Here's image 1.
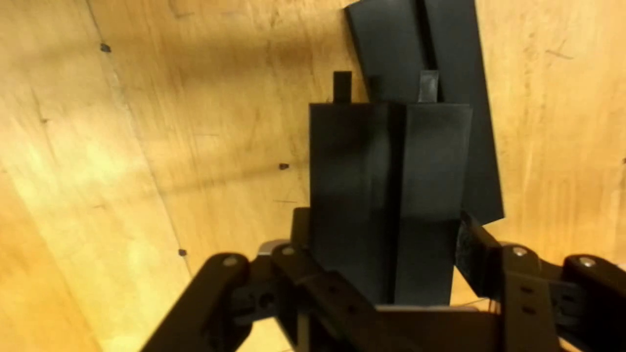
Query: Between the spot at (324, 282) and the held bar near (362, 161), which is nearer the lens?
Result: The spot at (324, 282).
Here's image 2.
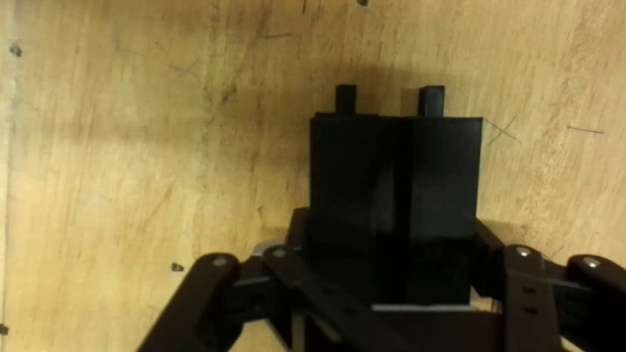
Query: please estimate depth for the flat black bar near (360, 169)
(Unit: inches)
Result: 5.4 in.
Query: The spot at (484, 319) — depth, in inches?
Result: 3.6 in.
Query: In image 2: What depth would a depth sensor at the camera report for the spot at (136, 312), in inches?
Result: 6.6 in.
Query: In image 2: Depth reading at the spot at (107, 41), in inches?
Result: 5.9 in.
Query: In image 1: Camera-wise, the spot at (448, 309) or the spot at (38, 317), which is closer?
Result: The spot at (448, 309).
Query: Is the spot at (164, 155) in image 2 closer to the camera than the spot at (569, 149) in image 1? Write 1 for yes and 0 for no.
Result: 1
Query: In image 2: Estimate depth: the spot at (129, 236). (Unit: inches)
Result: 6.4 in.
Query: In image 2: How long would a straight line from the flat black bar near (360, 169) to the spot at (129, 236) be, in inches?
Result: 4.3 in.
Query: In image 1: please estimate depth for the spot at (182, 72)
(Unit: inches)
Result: 7.7 in.
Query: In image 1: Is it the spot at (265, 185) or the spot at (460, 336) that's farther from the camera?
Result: The spot at (265, 185).
